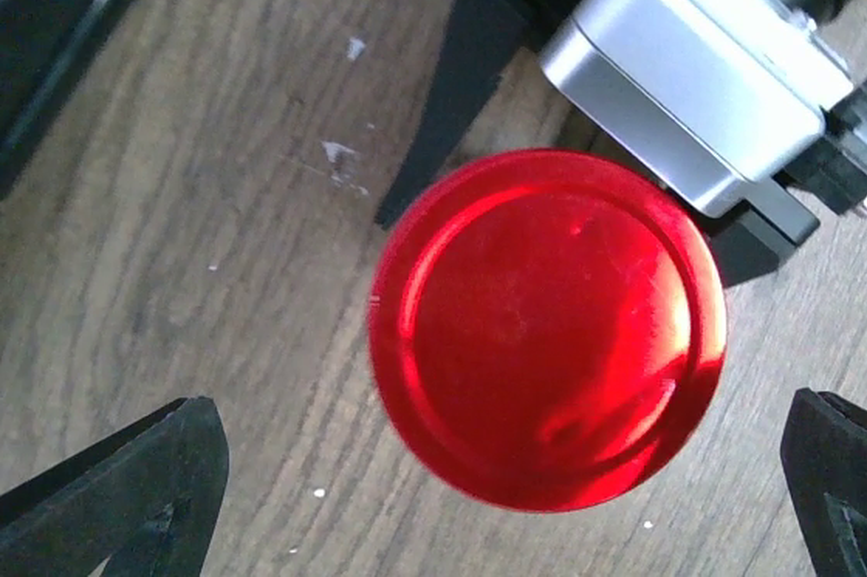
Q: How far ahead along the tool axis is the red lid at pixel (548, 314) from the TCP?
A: 1.7 cm.
